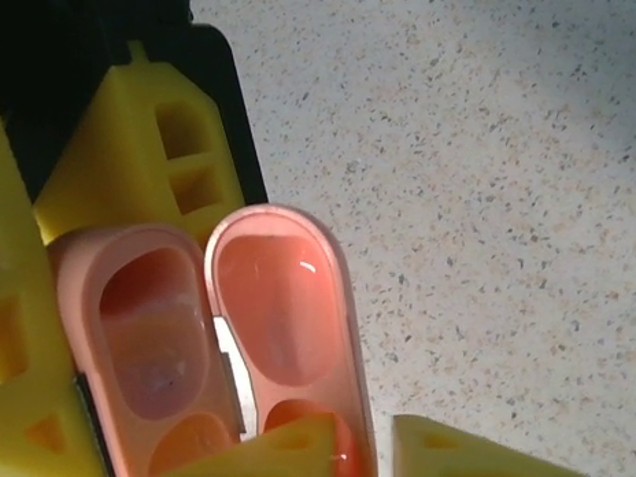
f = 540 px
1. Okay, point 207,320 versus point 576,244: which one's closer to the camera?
Point 207,320, it seems.
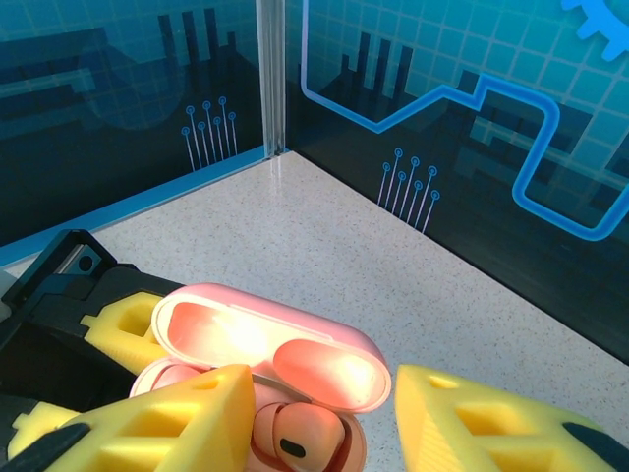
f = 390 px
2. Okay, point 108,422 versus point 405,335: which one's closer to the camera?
Point 108,422, it seems.
